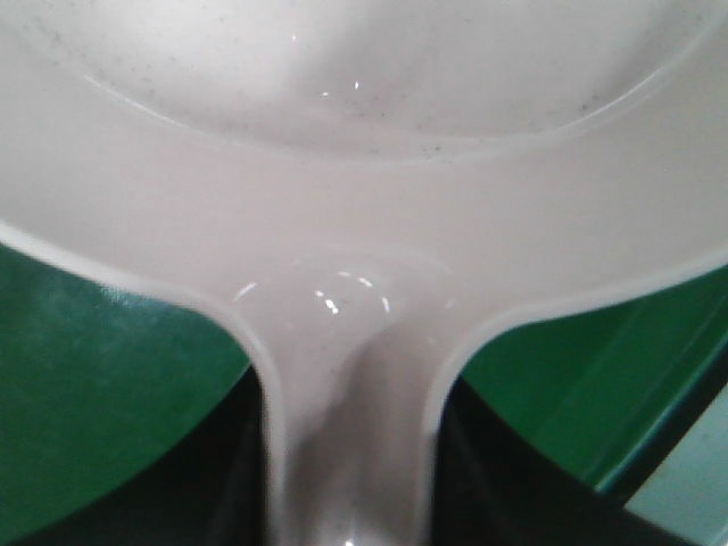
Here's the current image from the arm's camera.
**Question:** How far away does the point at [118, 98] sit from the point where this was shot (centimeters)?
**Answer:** About 14.4 cm.

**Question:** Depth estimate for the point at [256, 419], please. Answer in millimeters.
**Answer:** It's about 88 mm away.

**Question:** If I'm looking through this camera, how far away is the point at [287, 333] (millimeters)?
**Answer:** Depth: 106 mm.

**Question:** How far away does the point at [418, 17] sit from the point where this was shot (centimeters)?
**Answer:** Around 14.1 cm.

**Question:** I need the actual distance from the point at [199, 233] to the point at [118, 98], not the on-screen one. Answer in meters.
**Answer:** About 0.049 m.

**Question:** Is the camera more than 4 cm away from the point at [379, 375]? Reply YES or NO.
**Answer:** YES.

